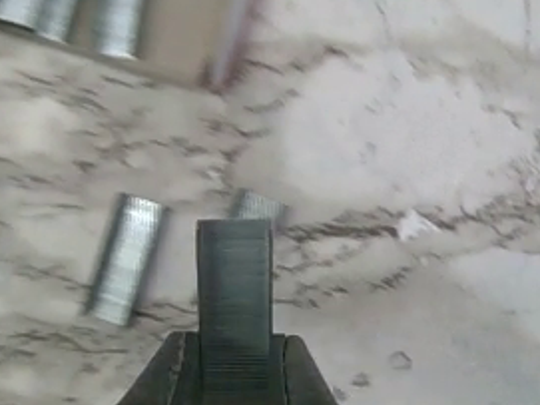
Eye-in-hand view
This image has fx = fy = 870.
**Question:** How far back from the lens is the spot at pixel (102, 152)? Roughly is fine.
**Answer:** ~24 centimetres

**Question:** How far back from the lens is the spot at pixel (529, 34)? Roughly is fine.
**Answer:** ~23 centimetres

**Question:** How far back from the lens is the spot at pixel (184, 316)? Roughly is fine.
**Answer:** ~24 centimetres

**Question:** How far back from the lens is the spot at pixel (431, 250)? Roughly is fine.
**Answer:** ~24 centimetres

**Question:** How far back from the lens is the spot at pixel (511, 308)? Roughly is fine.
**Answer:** ~23 centimetres

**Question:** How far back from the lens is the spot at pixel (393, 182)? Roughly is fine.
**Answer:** ~24 centimetres

